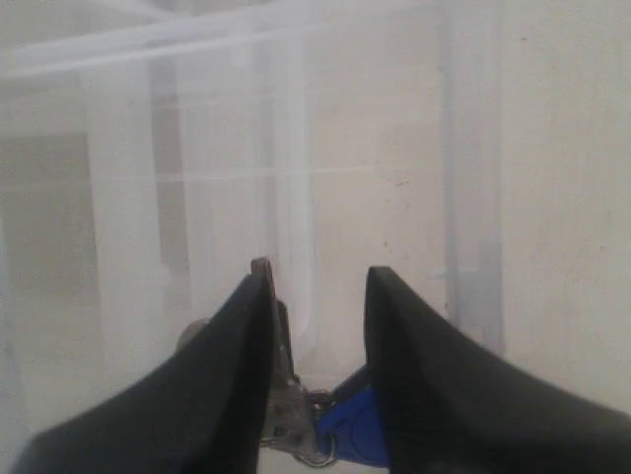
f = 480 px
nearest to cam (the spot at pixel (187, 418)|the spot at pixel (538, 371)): The spot at pixel (187, 418)
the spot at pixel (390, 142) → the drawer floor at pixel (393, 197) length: 3.3 cm
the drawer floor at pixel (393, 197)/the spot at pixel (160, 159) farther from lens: The spot at pixel (160, 159)
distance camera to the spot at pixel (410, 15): 28.1 cm
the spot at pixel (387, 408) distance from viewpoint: 9.8 cm
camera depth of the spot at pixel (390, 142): 29.3 cm
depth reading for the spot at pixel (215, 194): 33.3 cm
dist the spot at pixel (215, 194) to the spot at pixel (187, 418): 27.8 cm
